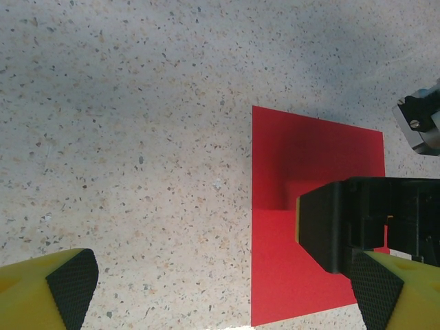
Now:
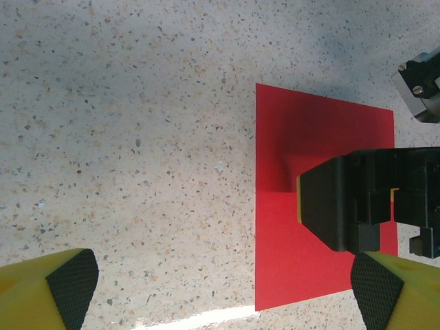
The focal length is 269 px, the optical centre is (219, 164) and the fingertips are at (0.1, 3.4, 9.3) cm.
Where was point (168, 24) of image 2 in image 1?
[172, 51]
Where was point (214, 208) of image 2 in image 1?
[212, 223]
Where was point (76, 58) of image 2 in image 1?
[86, 81]
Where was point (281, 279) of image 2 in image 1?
[277, 294]
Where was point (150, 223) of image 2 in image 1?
[151, 237]
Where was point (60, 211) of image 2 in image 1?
[65, 224]
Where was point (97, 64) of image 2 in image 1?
[105, 87]
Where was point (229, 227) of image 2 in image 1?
[227, 242]
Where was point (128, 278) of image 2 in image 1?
[128, 290]
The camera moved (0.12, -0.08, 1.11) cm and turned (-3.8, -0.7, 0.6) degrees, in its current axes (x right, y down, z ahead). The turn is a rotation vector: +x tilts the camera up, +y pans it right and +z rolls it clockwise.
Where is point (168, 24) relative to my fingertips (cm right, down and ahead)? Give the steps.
Match in image 1: (172, 51)
Lens distortion: small
With the camera's turn undone = (172, 51) rotated by (3.8, 0.7, -0.6) degrees = (173, 30)
Parallax in y = 30 - 24 = 6 px, too small to triangulate
Depth ~ 19.9 cm
Right of the camera = (x - centre x) * depth / focal length = (168 - 219) * 19.9 / 269 = -3.8 cm
Down from the camera = (y - centre y) * depth / focal length = (24 - 164) * 19.9 / 269 = -10.4 cm
From the fingertips = (right, down, depth) - fingertips = (-3.8, -10.4, 19.9) - (0.1, 3.4, 9.3) = (-3.9, -13.8, 10.6) cm
Would closing now pinch that exact spot? no
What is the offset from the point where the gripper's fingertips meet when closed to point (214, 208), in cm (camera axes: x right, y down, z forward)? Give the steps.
Match in image 1: (212, 223)
Lens distortion: small
With the camera's turn undone = (212, 223) rotated by (3.8, 0.7, -0.6) degrees = (216, 205)
Parallax in y = 205 - 208 = -3 px, too small to triangulate
Depth ~ 20.6 cm
Right of the camera = (x - centre x) * depth / focal length = (214 - 219) * 20.6 / 269 = -0.4 cm
Down from the camera = (y - centre y) * depth / focal length = (208 - 164) * 20.6 / 269 = 3.4 cm
From the fingertips = (right, down, depth) - fingertips = (-0.4, 3.4, 20.6) - (0.1, 3.4, 9.3) = (-0.5, 0.0, 11.3) cm
Would closing now pinch that exact spot? no
